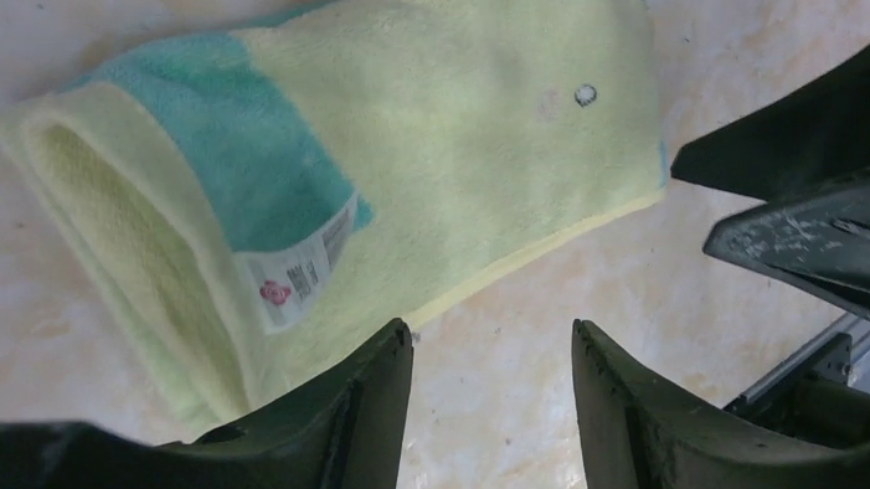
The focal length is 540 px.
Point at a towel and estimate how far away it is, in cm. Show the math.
Location: (399, 134)
Opposite edges: (92, 278), (642, 4)
Span in pixels = √((642 − 92)² + (278 − 4)²) = 614 px
Actual span ≈ 24.7 cm
Distance from the camera = focal length × actual span ÷ span in pixels = 540 × 24.7 ÷ 614 = 21.7 cm
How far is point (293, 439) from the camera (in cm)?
6.9
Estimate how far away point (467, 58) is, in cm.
21.2
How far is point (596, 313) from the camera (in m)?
0.30
